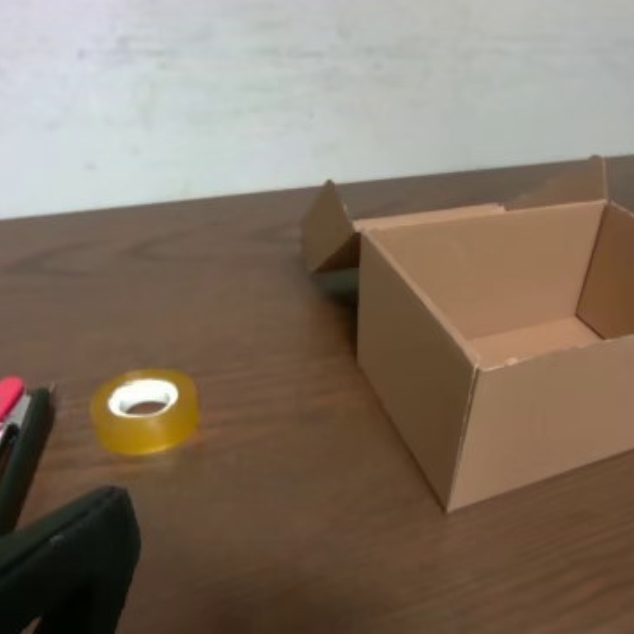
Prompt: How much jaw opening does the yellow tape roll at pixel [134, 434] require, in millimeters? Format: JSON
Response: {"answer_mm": 57}

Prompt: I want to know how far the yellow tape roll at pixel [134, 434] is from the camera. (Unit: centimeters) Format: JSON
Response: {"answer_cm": 30.8}

